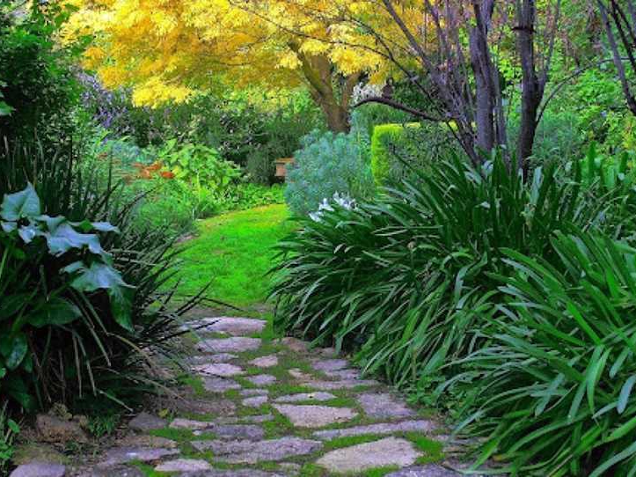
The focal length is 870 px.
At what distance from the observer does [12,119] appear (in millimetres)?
4022

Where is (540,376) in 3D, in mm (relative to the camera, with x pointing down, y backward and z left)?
(475, -2976, -769)

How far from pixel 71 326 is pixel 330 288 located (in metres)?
2.12

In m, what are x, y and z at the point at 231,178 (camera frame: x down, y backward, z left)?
(-0.96, -13.77, 1.37)

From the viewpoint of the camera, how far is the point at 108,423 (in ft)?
11.3

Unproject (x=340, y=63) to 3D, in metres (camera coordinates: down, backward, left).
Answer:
(-2.53, -12.55, -0.33)

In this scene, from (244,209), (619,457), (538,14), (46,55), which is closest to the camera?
(619,457)

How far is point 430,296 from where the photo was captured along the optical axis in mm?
4175

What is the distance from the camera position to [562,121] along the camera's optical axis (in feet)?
29.0

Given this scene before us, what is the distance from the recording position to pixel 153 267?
401cm

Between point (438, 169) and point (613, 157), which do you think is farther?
point (613, 157)

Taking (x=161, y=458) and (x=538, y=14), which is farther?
(x=538, y=14)

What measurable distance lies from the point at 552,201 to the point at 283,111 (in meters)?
13.1

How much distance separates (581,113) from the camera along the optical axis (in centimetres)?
1006

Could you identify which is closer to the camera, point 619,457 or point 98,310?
point 619,457

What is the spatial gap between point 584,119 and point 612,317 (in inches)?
272

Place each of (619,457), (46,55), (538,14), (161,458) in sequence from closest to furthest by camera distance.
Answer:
(619,457) < (161,458) < (46,55) < (538,14)

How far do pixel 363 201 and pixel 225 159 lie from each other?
9303 mm

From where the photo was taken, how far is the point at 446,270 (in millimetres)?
4209

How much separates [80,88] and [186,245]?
15.6 ft

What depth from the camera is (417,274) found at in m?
4.45

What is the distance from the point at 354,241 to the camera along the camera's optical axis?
518 cm

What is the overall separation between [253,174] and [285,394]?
1049 cm
